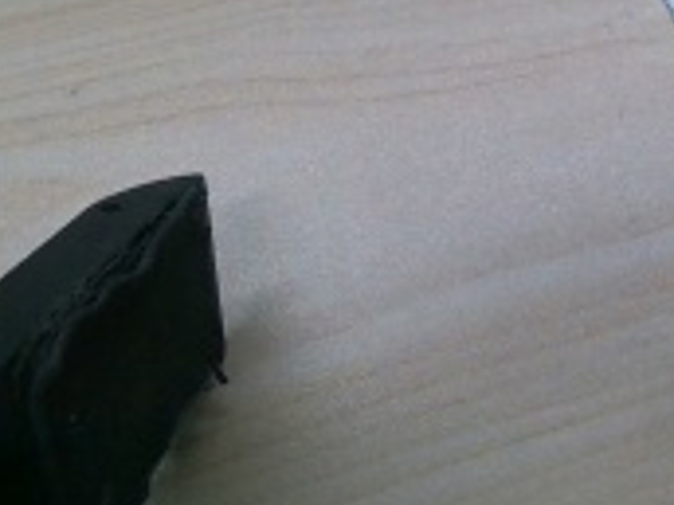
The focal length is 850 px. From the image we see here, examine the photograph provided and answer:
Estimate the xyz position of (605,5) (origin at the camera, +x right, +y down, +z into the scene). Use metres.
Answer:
(0.039, -0.036, 0.117)

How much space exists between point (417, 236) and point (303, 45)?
35mm

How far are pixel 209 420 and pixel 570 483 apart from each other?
0.042m

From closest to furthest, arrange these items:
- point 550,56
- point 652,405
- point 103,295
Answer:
point 103,295 < point 652,405 < point 550,56

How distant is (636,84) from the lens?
0.366 feet

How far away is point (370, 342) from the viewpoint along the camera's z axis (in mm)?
104

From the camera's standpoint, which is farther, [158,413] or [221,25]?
[221,25]

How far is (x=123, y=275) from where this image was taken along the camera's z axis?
7.6cm

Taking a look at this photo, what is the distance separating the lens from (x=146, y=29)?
0.421 ft

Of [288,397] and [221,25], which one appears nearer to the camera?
[288,397]

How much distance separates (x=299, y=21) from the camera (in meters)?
0.125

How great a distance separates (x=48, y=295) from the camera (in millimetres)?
72

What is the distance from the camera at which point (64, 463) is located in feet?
0.225

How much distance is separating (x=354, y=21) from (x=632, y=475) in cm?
7.3

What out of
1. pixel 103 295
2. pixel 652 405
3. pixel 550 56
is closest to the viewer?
pixel 103 295

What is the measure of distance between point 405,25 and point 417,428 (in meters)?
0.058

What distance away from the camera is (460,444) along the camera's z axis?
3.83 inches

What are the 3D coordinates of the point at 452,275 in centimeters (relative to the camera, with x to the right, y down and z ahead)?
(1.5, 0.3, 10.5)

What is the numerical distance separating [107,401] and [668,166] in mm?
73

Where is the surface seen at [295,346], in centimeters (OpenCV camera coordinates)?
(-0.4, 1.1, 10.5)

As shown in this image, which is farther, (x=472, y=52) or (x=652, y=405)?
(x=472, y=52)

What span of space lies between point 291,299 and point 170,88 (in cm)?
3.7

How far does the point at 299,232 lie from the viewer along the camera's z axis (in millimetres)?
111
